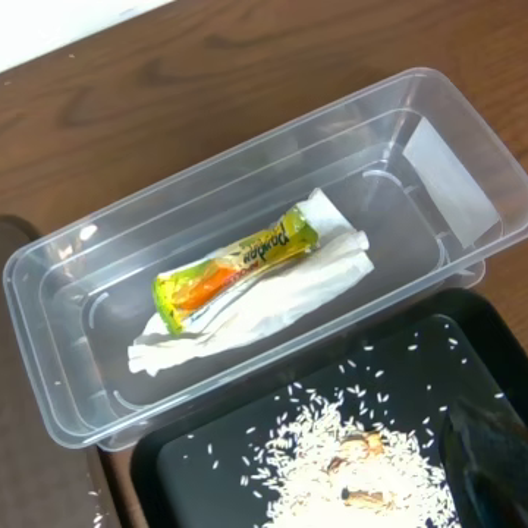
I need to line up with the black tray at (473, 368). How far sideways? I need it in cm. Round it. Right: 20 cm.
Please estimate how far the black tray at (473, 368) lies ahead of the gripper tips along its pointing axis. I need it in cm. Round it. About 21 cm.
